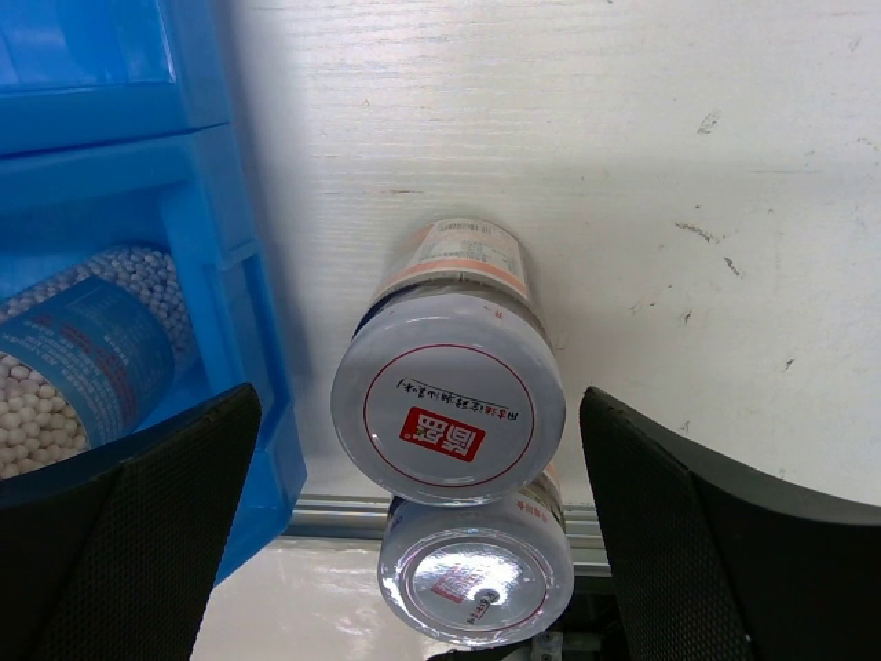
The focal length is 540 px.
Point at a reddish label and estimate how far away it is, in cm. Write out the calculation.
Pixel: (430, 430)
Opposite edges: (404, 421), (478, 447)
Span in pixels = sqrt((478 - 404)**2 + (447 - 421)**2) = 78 px
Physical span ~ 2.1 cm
Distance from the camera = focal length * physical span / span in pixels = 540 * 2.1 / 78 = 14.5 cm
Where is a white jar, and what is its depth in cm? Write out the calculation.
Pixel: (448, 405)
Opposite edges: (332, 403), (544, 336)
Span in pixels = sqrt((544 - 332)**2 + (403 - 336)**2) = 222 px
Physical span ~ 5.8 cm
Distance from the camera = focal length * physical span / span in pixels = 540 * 5.8 / 222 = 14.1 cm
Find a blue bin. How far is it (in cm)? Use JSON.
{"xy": [163, 192], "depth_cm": 15.5}
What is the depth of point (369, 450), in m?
0.145
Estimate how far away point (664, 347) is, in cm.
23.0
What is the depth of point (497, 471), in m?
0.145
